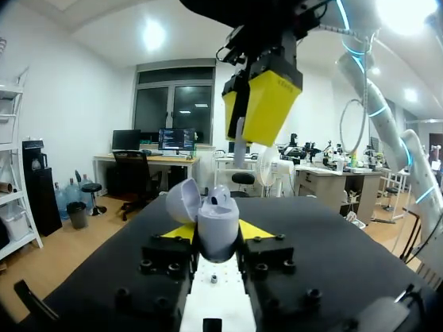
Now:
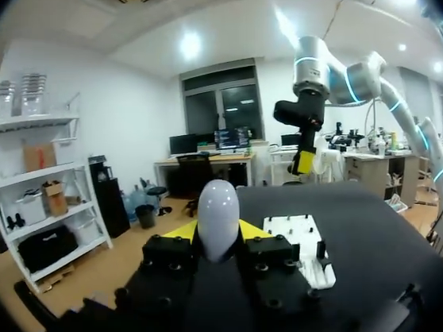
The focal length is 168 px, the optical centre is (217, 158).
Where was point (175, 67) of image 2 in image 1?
[133, 57]
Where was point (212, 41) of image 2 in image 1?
[175, 34]
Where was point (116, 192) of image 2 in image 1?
[49, 184]
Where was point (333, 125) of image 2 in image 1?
[286, 137]
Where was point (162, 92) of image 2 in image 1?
[114, 81]
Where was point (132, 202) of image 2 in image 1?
[66, 198]
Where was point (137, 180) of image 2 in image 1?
[73, 173]
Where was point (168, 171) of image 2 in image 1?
[107, 167]
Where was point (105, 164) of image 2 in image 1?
[42, 150]
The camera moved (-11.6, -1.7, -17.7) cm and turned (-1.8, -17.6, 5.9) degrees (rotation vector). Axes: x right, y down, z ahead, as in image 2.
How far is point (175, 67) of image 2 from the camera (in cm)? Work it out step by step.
Same point in image 1: (133, 57)
Lens distortion: too large to triangulate
Estimated depth: about 280.1 cm
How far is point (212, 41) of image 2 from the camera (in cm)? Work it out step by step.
Same point in image 1: (175, 34)
Lens distortion: too large to triangulate
Estimated depth: about 204.1 cm
